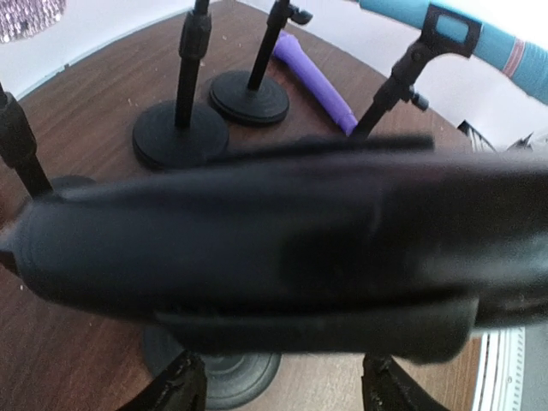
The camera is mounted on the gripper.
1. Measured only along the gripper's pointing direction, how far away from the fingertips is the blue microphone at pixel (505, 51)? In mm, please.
127
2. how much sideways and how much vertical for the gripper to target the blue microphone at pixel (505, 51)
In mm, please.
right by 169, then up by 138
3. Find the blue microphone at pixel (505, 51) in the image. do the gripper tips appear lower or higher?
lower
